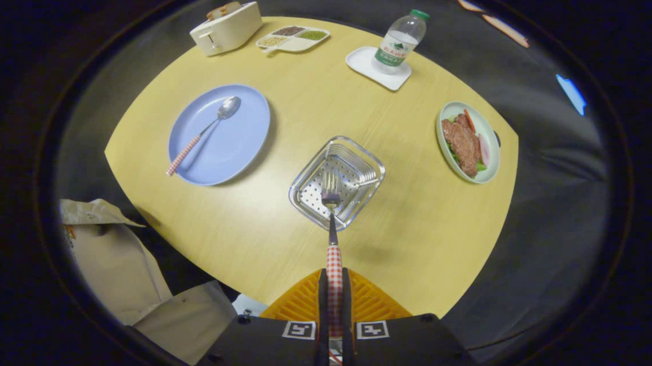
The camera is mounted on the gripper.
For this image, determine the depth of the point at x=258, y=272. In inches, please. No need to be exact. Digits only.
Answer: 11
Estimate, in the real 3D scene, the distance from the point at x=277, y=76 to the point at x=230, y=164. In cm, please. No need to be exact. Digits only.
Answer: 23
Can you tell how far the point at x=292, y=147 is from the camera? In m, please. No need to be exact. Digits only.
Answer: 0.32
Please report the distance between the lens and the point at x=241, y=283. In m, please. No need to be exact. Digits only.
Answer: 0.29
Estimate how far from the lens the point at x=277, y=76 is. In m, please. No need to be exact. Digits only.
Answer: 0.33
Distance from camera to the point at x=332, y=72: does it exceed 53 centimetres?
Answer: No.
